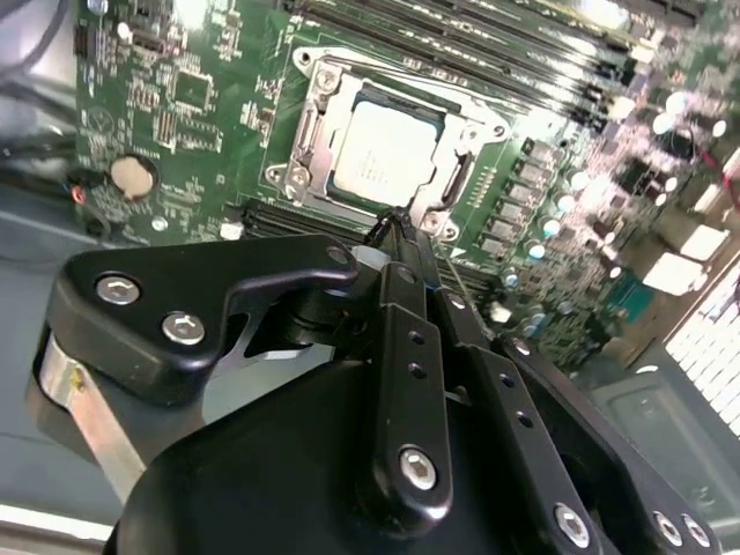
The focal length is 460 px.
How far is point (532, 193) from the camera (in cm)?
22.9
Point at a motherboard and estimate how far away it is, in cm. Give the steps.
Location: (535, 130)
Edge pixels: (84, 182), (687, 182)
Apparent size = 687 - 84 = 603 px
Real size: about 29.5 cm
Distance from the camera = focal length * real size / apparent size = 460 * 29.5 / 603 = 22.5 cm
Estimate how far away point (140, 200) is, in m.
0.24
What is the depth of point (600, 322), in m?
0.26
